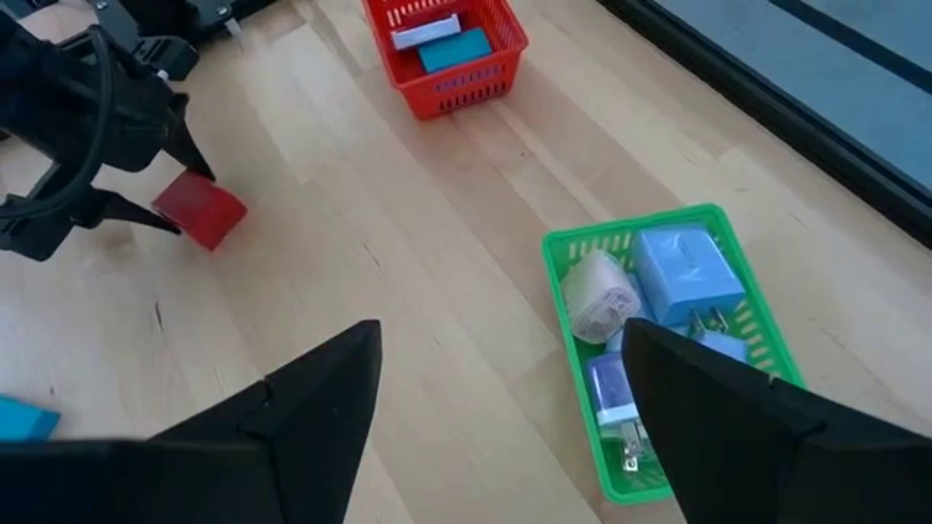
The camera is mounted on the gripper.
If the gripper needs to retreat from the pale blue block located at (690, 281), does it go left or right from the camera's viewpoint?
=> left
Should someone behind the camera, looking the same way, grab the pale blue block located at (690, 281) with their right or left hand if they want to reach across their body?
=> left
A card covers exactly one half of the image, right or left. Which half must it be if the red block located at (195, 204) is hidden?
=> left
